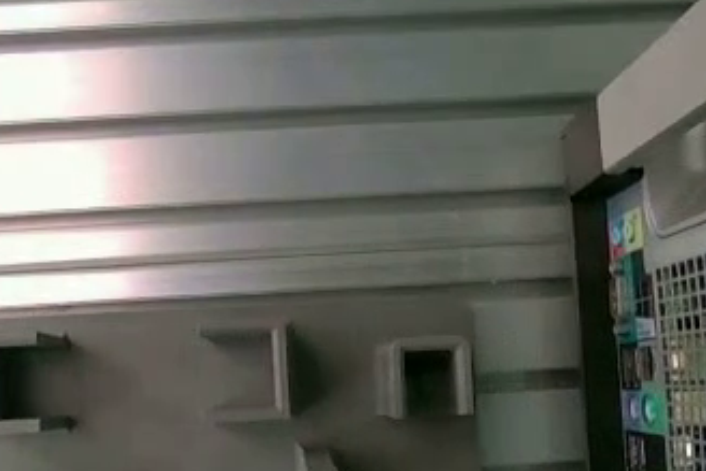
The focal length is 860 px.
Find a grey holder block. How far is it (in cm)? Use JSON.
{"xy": [425, 377], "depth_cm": 34.9}
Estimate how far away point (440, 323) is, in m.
0.364
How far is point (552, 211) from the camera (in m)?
0.370
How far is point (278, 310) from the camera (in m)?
0.363
